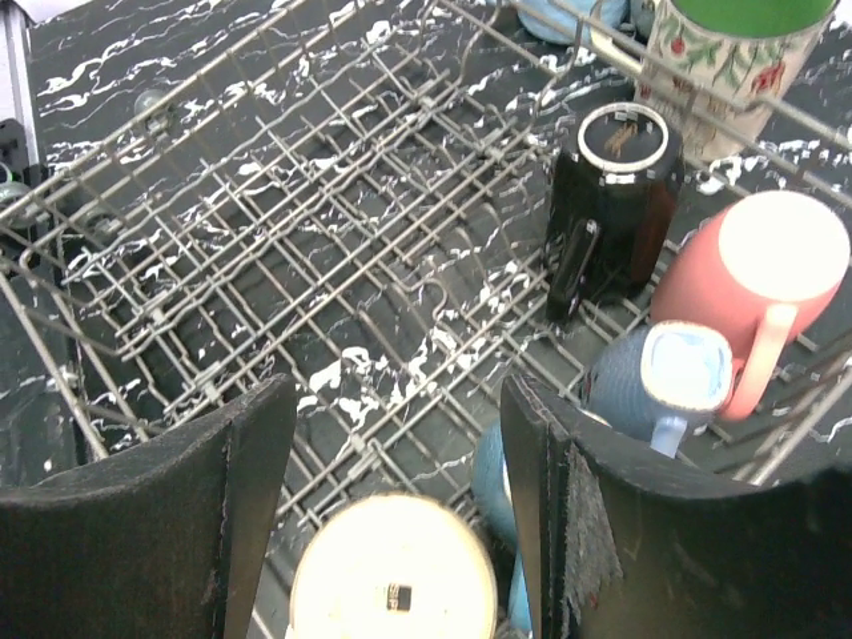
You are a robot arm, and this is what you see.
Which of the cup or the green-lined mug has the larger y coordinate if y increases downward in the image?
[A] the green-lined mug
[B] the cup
[B]

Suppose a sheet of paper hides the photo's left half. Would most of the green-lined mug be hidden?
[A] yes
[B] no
[B]

